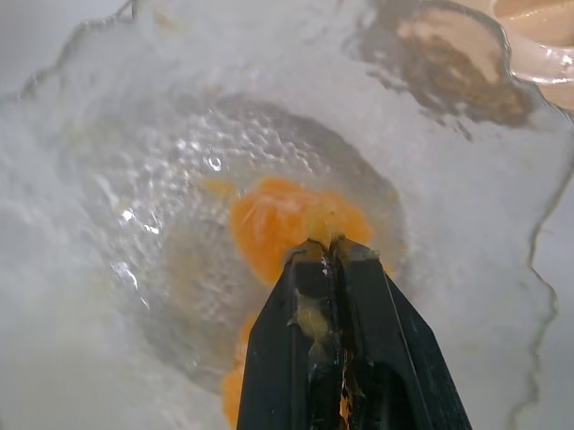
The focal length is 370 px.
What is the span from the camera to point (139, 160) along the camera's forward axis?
0.17 meters

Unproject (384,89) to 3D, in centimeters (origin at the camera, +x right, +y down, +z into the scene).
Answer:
(4.7, -6.1, 17.9)

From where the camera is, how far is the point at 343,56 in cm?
18.1

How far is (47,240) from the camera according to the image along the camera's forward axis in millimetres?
162

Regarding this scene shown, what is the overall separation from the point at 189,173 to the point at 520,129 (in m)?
0.16

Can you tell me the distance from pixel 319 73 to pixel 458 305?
125 mm

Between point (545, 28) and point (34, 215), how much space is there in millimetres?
253

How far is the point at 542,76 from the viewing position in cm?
17.1

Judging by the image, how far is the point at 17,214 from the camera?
16.1 centimetres

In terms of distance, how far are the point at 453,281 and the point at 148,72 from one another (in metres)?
0.17

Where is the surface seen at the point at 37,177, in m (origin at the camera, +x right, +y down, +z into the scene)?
(-0.111, -0.017, 0.163)

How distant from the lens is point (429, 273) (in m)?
0.16

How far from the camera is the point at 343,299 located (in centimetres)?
7.3

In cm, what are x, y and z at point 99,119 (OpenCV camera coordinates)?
(-8.7, -4.4, 17.1)

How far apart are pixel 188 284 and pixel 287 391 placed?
11.7 cm

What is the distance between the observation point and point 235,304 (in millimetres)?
166

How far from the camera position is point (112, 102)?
172 mm

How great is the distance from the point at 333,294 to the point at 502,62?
0.16m
